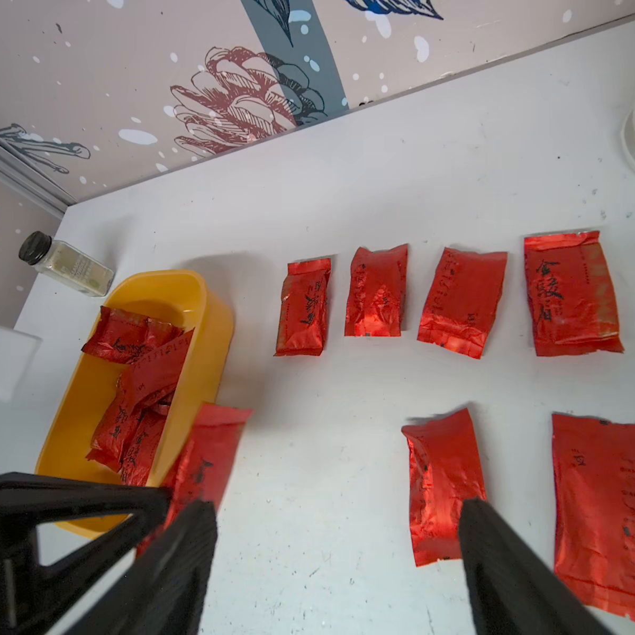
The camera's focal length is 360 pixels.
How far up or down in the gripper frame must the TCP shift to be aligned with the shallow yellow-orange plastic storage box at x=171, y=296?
Down 8.9cm.

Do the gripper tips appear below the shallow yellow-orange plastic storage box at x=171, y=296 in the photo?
Yep.

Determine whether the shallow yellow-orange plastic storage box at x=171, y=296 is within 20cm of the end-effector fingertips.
Nope.

